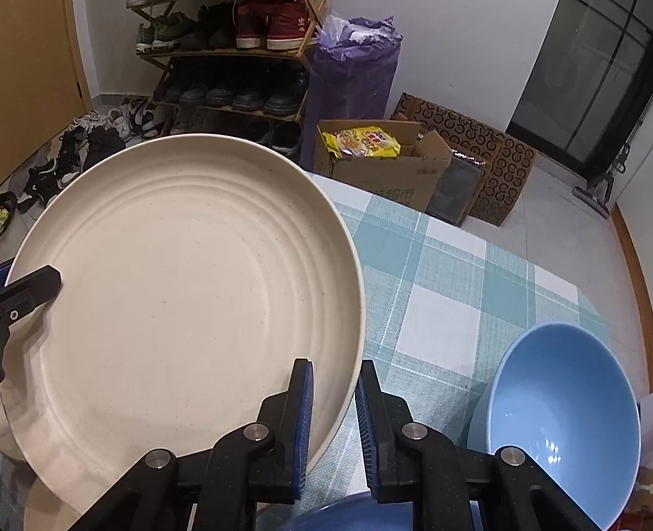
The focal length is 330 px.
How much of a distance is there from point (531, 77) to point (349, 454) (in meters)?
1.760

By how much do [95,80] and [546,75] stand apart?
97.89 inches

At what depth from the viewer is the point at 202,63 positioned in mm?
984

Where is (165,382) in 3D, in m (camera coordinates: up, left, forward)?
(-0.051, 0.073, 0.126)

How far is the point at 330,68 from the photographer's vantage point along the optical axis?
0.688 metres

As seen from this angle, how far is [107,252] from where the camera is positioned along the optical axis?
15.5 centimetres

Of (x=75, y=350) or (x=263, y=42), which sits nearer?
(x=75, y=350)

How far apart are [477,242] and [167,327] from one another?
344 millimetres

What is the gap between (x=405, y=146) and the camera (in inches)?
35.19

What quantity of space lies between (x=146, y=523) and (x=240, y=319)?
10.8 cm

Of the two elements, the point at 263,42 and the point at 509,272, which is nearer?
the point at 509,272

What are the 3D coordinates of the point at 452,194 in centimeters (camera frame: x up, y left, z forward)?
(23.4, -40.5, 98.3)

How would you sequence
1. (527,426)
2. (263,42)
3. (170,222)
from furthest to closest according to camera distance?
(263,42) > (527,426) > (170,222)

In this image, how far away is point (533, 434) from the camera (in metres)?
0.222

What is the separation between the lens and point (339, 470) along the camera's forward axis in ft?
0.662

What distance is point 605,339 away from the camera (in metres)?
0.294

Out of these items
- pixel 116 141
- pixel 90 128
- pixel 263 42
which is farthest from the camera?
pixel 90 128

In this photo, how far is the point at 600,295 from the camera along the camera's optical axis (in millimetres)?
959

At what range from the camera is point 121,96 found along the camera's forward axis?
140.0 cm

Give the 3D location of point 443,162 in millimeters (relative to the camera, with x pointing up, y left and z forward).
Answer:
(269, -298, 770)

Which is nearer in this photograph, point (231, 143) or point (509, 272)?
point (231, 143)

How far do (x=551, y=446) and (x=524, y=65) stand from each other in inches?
39.82

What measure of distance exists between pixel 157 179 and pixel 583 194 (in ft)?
6.344
